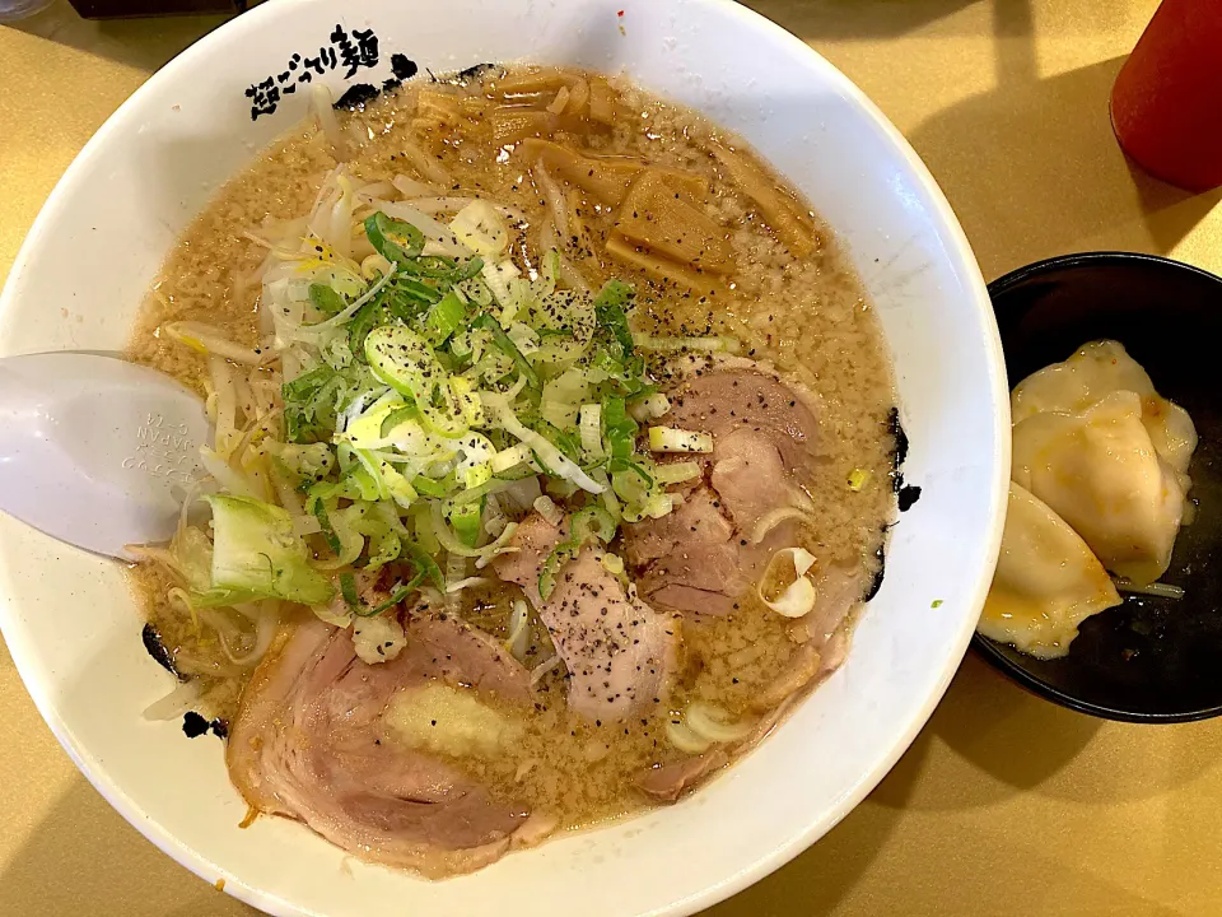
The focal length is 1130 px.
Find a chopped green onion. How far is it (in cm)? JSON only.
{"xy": [616, 313], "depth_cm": 26.2}
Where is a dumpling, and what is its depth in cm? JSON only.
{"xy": [1104, 483], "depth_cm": 28.0}
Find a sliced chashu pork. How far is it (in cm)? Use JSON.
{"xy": [360, 754], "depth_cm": 25.9}
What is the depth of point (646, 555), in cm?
26.4
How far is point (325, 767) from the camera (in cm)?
25.8
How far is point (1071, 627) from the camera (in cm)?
27.7
